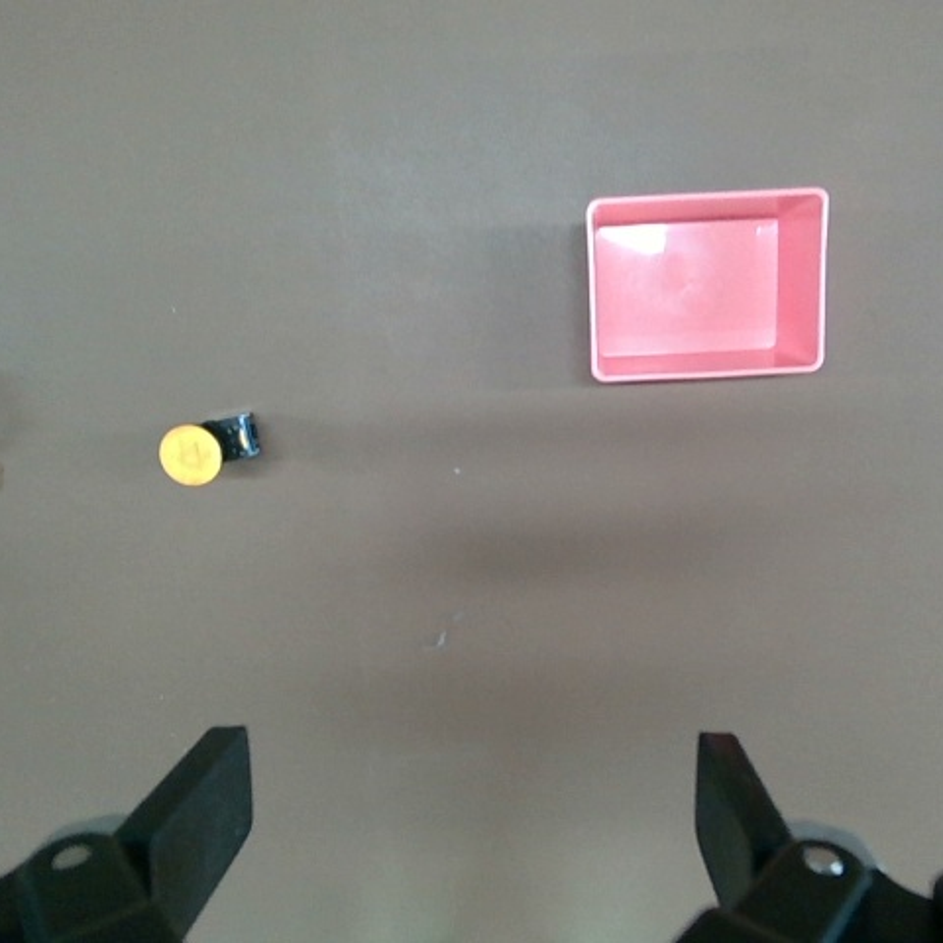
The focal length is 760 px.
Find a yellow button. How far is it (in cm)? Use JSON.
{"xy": [187, 446], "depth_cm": 47.7}
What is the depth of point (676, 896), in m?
0.64
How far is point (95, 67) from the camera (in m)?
0.50
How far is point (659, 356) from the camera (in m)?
0.53
